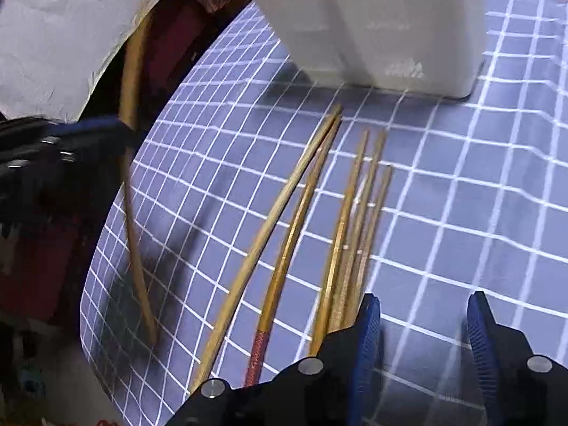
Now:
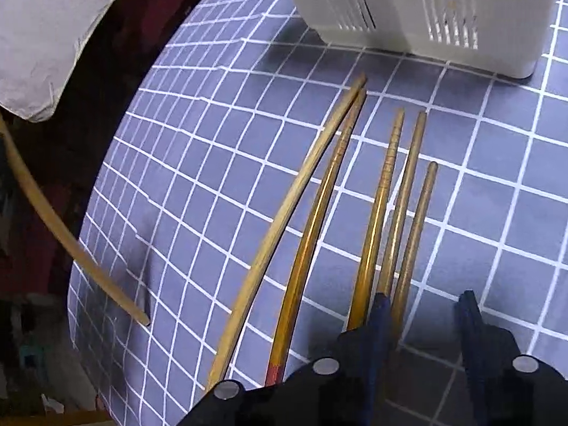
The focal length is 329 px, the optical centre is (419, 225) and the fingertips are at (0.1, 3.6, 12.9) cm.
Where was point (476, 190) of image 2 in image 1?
[422, 184]
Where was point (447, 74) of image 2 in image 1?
[404, 100]
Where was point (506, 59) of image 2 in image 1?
[444, 83]
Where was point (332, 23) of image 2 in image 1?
[316, 65]
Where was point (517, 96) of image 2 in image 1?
[458, 111]
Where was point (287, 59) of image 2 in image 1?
[282, 96]
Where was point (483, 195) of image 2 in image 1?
[427, 187]
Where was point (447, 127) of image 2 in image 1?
[403, 140]
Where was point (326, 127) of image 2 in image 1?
[310, 146]
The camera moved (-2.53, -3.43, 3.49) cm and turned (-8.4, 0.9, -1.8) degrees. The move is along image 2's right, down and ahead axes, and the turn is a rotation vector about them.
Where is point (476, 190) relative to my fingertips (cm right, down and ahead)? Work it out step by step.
Same point in image 1: (422, 184)
Lens distortion: small
Without the rotation = (422, 184) rotated by (8.4, -0.9, 1.8) degrees = (419, 134)
Shift in x = 419 − 476 = -57 px
Pixels from centre = 419 − 419 = 0 px
Depth = (focal length × move right − pixels from centre × move ahead) ÷ shift = (329 × (-2.53) − 0 × 3.49) ÷ (-57) = (-832.37 − 0) ÷ (-57) = -832.37 ÷ (-57) = 14.6 cm
Right of the camera = (x − centre x) × depth ÷ focal length = (476 − 419) × 14.6 ÷ 329 = 2.5 cm
Down from the camera = (y − centre y) × depth ÷ focal length = (190 − 225) × 14.6 ÷ 329 = -1.6 cm
Offset = (right, down, depth) − fingertips = (2.5, -1.6, 14.6) − (0.1, 3.6, 12.9) = (2.4, -5.2, 1.7) cm
Between the fingers? no
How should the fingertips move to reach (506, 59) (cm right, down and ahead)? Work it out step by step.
Same point in image 1: (444, 83)
Lens distortion: too large to triangulate
Estimated depth ≈ 14.1 cm
Right of the camera ≈ 4.2 cm
Down from the camera ≈ -8.1 cm
Offset = (right, down, depth) − fingertips = (4.2, -8.1, 14.1) − (0.1, 3.6, 12.9) = (4.1, -11.7, 1.2) cm
Between the fingers? no
